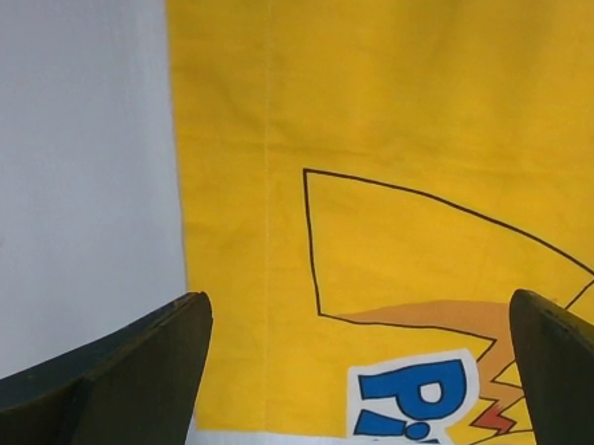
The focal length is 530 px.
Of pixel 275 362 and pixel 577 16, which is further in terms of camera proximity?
pixel 275 362

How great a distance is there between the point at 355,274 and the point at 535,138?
0.369 ft

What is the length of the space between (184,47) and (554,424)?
0.199m

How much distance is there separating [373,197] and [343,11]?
0.086 metres

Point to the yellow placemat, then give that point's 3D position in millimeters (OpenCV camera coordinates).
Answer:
(483, 117), at (84, -48, 230)

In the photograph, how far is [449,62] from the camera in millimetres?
220

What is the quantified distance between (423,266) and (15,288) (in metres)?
0.225

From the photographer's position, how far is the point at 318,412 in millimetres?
333

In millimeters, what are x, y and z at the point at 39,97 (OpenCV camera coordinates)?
(-115, -56, 249)

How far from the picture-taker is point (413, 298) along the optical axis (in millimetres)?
283

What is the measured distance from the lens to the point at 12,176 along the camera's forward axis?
0.888 feet

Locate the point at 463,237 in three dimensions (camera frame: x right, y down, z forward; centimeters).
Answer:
(8.5, 0.8, 26.1)

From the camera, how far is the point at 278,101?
0.776 feet

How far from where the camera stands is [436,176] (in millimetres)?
246

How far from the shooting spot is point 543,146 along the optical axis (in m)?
0.233

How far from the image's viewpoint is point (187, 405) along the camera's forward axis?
0.434 ft

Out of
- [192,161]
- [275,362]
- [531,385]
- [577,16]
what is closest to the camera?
[531,385]

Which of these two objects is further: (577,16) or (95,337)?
(95,337)
